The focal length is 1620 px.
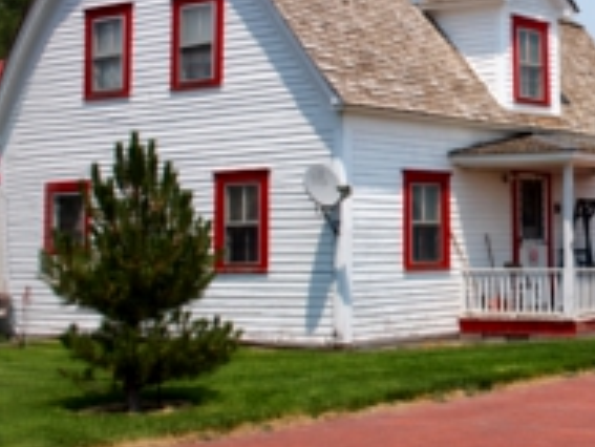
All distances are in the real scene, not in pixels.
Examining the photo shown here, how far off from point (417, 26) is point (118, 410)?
440 inches

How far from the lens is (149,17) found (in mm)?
23228

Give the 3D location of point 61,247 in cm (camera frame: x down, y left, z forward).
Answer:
(22, 220, 1498)

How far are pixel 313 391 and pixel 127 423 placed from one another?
2.43m

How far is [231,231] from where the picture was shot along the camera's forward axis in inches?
888

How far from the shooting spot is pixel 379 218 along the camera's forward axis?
21935mm

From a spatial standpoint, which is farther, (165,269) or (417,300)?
(417,300)

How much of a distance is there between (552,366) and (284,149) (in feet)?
16.5

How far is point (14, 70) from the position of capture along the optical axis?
2496 centimetres

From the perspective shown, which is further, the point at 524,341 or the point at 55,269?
the point at 524,341

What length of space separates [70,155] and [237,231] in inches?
129

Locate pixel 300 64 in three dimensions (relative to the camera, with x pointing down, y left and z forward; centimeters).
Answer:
(-212, -4, 2150)

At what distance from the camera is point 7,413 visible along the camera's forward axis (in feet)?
48.4

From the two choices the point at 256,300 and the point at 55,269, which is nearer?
the point at 55,269

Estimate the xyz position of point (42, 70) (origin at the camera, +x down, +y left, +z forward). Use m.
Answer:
(-2.36, 3.94, 24.76)

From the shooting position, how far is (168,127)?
23015mm

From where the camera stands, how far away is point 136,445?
13.5 m

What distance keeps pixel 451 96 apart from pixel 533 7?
293 centimetres

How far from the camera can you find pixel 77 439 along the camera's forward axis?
13.3 m

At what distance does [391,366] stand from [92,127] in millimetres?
7561

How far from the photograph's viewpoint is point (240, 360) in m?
20.2
